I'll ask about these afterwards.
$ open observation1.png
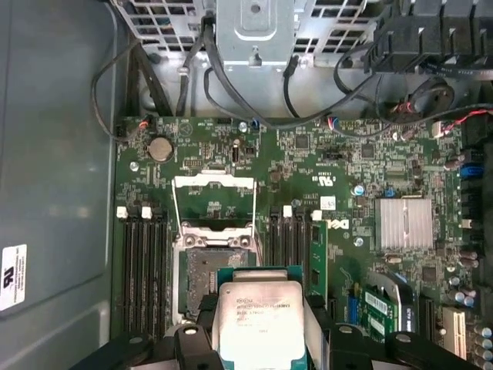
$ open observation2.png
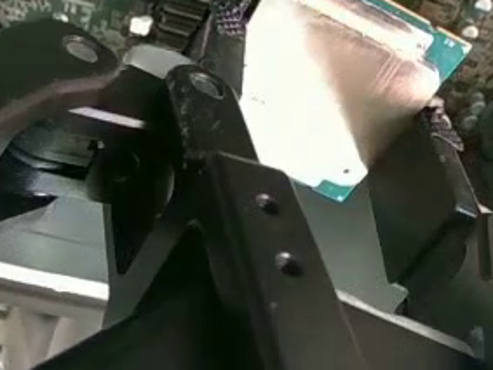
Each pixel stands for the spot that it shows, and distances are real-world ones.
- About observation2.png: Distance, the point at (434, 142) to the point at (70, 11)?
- In the real scene, the point at (434, 142) and the point at (70, 11) are separated by 0.242 m, point to point.
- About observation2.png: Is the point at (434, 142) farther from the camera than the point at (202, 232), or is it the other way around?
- Of the point at (434, 142) and the point at (202, 232), the one sitting further away is the point at (434, 142).
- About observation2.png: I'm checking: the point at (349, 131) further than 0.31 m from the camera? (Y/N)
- N.
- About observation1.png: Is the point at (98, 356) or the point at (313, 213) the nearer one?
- Looking at the point at (98, 356) and the point at (313, 213), what sits nearer the lens is the point at (98, 356).
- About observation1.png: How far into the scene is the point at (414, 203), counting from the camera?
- The range from the camera to the point at (414, 203) is 0.256 m.
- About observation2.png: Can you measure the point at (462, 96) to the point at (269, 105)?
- Straight-line distance, the point at (462, 96) to the point at (269, 105): 0.231 m.
